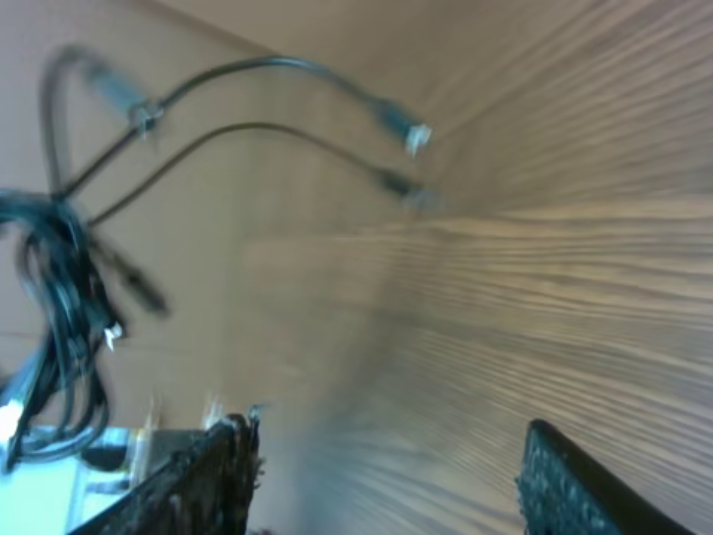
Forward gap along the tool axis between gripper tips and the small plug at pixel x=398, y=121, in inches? 15.8 inches
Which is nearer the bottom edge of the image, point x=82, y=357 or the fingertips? the fingertips
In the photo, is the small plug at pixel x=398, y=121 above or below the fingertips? above
